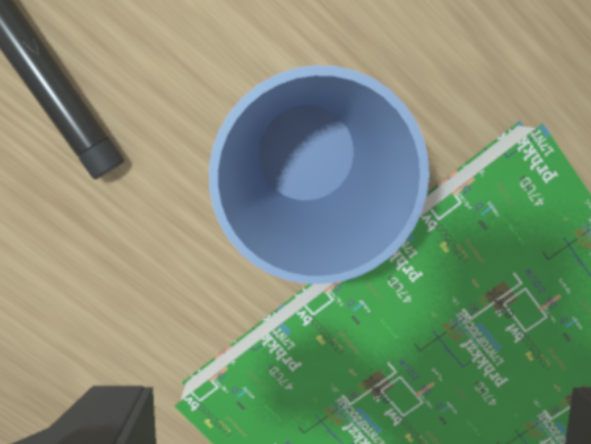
Operator: What's the distance from my viewpoint to the marker seen at (41,74)? Answer in cm.
Robot: 21.6
Operator: What is the Euclidean distance between the book seen at (432,335) and the spot at (36,24)? Answer in cm.
Robot: 23.9
Operator: For this image, determine the depth of the cup seen at (319,174). Answer in cm.
Robot: 24.4
Operator: Could you estimate how far the spot at (370,57) is from the camera? Answer in cm.
Robot: 23.5
Operator: delta depth the spot at (23,419) vs the spot at (182,58)? Answer in cm.
Robot: 4.5
Operator: I need to know if the spot at (267,435) is closer than 20 centimeters to the camera.
Robot: no
Operator: Tell which is farther away: the book seen at (432,335) or the spot at (331,99).
Robot: book seen at (432,335)
Operator: Distance of the spot at (36,24) from the lens? Answer in cm.
Robot: 22.6
